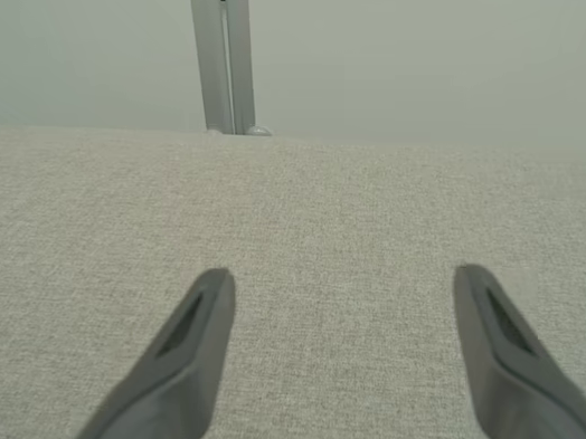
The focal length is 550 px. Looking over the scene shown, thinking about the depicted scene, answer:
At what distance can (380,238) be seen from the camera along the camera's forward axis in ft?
1.08

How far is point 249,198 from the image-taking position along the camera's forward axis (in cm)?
36.9

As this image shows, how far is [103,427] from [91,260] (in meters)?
0.25

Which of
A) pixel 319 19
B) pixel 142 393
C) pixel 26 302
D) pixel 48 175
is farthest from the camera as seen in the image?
pixel 319 19

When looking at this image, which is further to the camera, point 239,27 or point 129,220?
point 239,27

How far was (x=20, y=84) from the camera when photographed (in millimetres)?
821

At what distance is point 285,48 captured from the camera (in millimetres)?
755

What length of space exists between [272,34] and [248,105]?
109mm

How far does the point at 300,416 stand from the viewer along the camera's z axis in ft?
0.73

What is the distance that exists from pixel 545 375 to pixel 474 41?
715 millimetres

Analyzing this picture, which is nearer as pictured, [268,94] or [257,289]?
[257,289]

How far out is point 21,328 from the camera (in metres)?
0.26

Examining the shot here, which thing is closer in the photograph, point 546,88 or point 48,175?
point 48,175

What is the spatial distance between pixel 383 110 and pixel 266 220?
1.590ft

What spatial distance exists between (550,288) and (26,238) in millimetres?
298

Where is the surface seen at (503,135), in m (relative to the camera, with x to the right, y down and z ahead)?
(0.301, -0.119, 0.774)

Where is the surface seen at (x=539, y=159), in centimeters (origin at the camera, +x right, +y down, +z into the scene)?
(20.4, -5.0, 44.6)

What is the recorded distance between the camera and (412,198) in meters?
0.37

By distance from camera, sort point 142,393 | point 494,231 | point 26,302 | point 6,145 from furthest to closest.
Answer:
point 6,145, point 494,231, point 26,302, point 142,393

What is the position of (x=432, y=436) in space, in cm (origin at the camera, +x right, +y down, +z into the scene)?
(5.6, 8.7, 21.4)

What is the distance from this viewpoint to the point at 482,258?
0.31 m

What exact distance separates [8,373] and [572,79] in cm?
73.6

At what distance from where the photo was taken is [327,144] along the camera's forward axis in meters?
0.47
